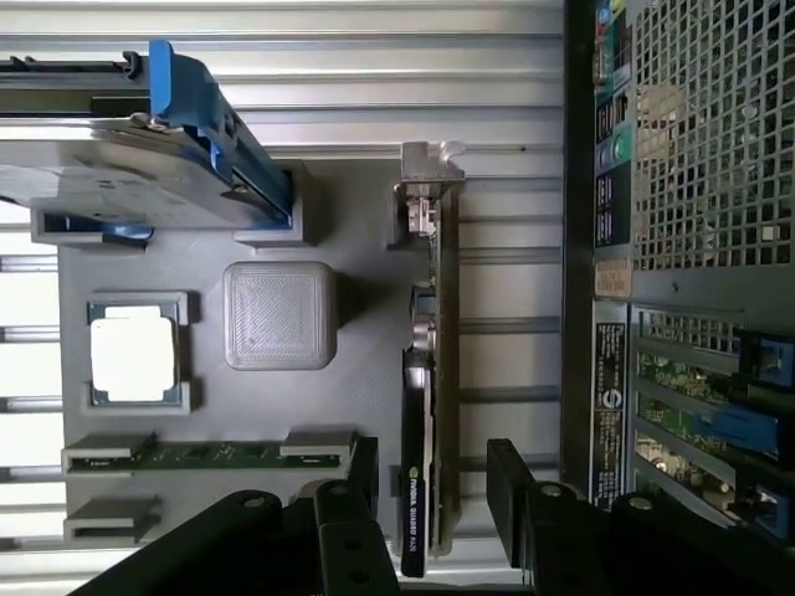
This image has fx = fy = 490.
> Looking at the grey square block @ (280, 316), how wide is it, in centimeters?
About 2.9 centimeters across.
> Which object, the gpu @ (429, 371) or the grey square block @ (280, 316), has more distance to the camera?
The gpu.
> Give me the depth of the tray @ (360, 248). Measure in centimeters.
26.7 centimeters or so.
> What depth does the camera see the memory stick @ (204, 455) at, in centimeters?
Estimated at 25.3 centimeters.
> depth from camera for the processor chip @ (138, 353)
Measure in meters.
It's 0.249 meters away.
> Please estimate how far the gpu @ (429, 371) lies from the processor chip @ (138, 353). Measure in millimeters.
About 155 millimeters, straight-line.
